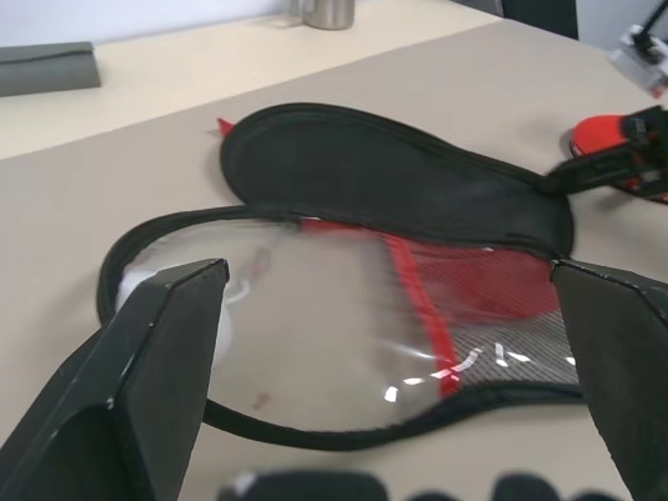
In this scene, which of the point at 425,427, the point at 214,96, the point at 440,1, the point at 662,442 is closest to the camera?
the point at 662,442

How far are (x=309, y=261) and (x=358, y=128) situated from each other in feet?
0.64

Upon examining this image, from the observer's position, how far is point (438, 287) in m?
0.30

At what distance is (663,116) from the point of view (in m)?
0.32

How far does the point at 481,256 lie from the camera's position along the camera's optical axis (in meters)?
0.32

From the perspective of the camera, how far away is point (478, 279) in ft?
1.00

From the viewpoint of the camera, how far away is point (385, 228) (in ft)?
1.11

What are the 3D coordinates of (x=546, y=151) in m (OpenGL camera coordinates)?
(0.198, 0.092, -0.449)

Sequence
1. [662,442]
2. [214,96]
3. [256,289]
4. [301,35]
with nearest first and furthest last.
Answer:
1. [662,442]
2. [256,289]
3. [214,96]
4. [301,35]

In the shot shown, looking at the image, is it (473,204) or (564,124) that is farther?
(564,124)

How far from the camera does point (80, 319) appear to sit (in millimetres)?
268

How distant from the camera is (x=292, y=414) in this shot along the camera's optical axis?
231 millimetres

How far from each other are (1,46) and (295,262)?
1.465ft

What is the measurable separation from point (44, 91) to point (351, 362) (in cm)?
42.7

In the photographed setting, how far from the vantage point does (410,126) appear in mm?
461

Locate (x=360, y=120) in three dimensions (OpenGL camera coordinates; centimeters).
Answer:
(2.5, 12.5, -46.8)

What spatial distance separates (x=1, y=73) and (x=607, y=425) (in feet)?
1.83

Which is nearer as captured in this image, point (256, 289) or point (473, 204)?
point (256, 289)

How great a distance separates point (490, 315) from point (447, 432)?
0.08 metres

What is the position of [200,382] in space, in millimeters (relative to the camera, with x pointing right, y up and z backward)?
(-23, -23, -88)

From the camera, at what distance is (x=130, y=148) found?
409 mm

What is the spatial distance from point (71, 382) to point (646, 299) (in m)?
0.08

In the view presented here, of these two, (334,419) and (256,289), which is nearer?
(334,419)
